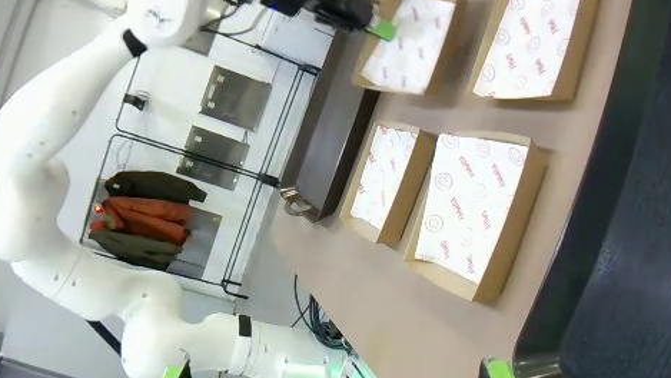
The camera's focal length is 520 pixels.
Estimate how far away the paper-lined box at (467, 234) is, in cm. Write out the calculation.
Actual size ≈ 15.4 cm
Edges: (451, 291), (497, 133)
Size in pixels = √((497 − 451)² + (291 − 133)²) = 165 px
Depth = focal length × actual size / size in pixels = 520 × 15.4 / 165 = 48.5 cm
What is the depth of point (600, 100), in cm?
37.3
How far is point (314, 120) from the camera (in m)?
1.033
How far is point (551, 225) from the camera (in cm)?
39.4
